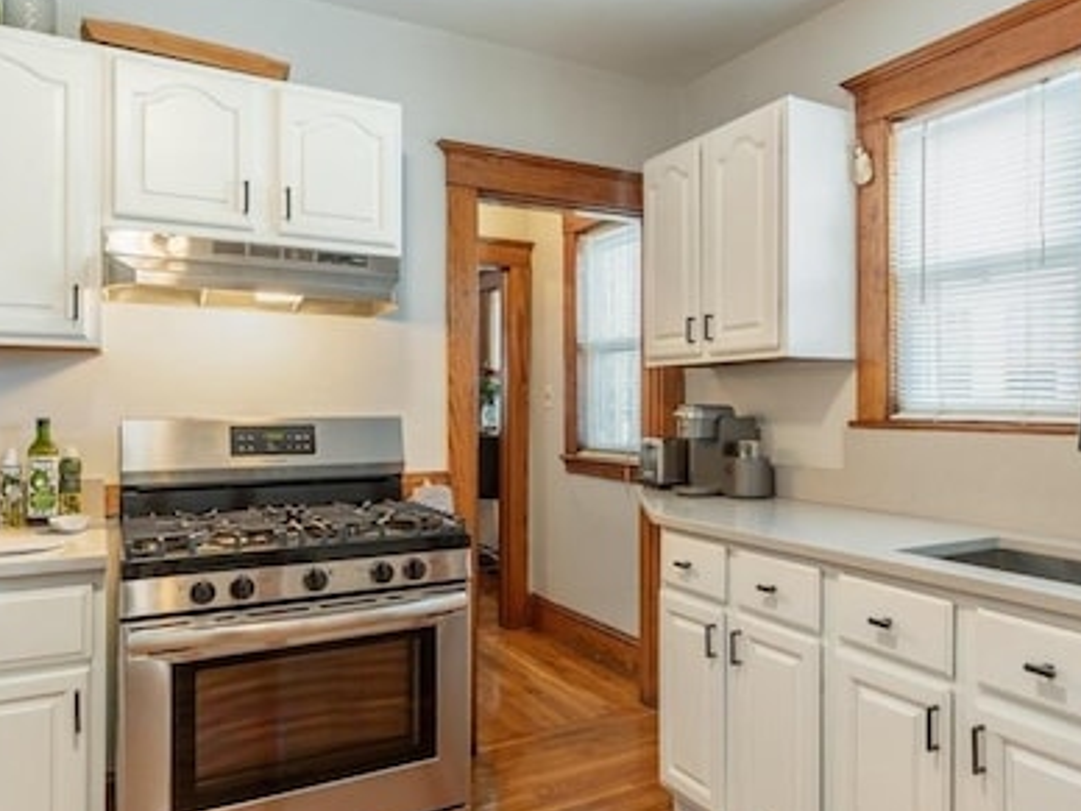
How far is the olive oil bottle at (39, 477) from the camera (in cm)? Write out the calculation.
Opposite edges: (42, 417), (40, 525)
Real size ≈ 28.7 cm
Size in the image = √((42 − 40)² + (525 − 417)²) = 108 px
Focal length ≈ 870 px
Depth = focal length × real size ÷ size in the image = 870 × 28.7 ÷ 108 = 231.2 cm
